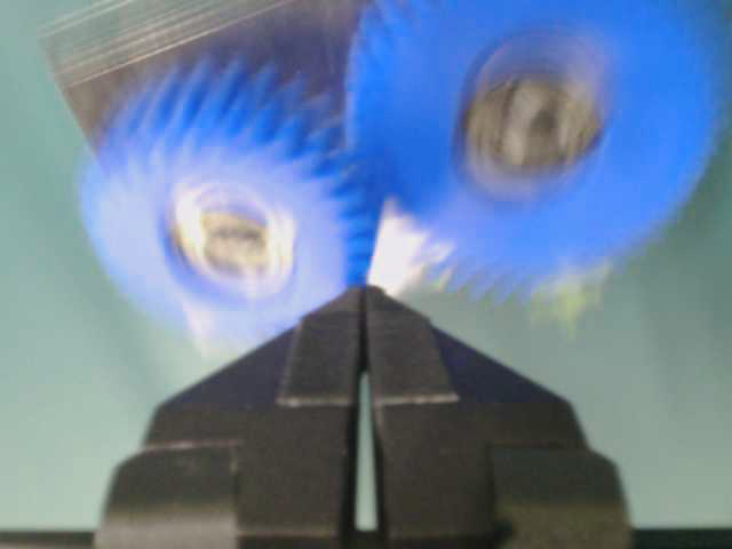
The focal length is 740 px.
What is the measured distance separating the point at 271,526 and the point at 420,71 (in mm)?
103

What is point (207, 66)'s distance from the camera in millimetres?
185

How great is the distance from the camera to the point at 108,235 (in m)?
0.17

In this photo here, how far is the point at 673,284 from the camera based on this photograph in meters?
0.25

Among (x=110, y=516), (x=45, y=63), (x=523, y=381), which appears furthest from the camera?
(x=45, y=63)

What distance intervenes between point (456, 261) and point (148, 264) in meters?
0.07

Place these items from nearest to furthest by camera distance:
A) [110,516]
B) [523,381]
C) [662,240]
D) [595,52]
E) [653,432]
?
[110,516] < [523,381] < [595,52] < [662,240] < [653,432]

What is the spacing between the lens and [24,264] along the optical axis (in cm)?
23.7

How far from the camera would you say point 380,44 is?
15.0 cm

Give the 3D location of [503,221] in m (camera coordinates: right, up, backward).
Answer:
(0.032, 0.014, -0.167)

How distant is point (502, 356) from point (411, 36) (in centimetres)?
13.9

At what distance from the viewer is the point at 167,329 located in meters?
0.25

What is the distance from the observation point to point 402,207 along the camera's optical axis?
166 mm

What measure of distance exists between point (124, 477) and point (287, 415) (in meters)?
0.02

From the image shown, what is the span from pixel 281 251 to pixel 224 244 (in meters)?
0.01

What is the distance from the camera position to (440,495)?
7.8 cm

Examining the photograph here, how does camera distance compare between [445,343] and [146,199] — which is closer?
[445,343]

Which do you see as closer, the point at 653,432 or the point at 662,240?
the point at 662,240

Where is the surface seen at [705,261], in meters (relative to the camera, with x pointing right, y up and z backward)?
(0.112, 0.008, -0.242)

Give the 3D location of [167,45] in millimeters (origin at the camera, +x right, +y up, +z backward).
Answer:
(-48, 59, -183)

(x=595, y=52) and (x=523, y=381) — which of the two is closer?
(x=523, y=381)

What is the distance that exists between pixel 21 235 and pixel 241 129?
11.6cm

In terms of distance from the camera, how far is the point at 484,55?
0.15 meters
